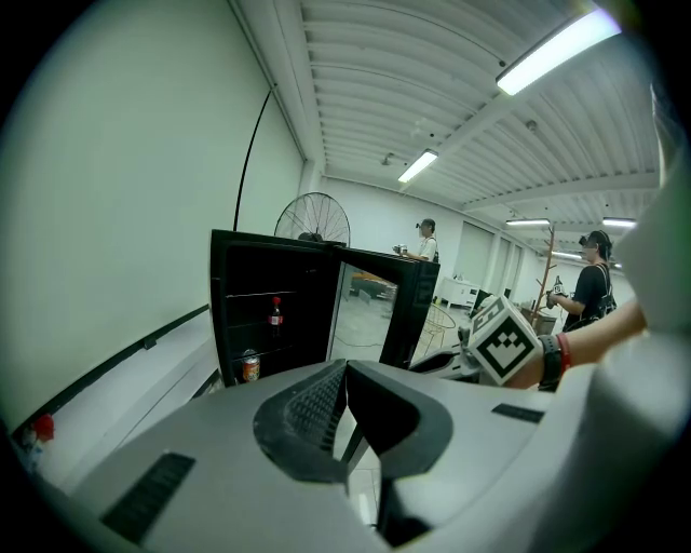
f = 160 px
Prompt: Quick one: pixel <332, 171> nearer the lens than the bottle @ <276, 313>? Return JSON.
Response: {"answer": false}

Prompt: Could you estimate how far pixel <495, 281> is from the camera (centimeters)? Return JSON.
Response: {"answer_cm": 419.9}

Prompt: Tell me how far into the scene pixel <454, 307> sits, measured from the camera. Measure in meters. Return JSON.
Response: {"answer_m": 3.977}

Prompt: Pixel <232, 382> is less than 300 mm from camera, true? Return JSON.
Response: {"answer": false}

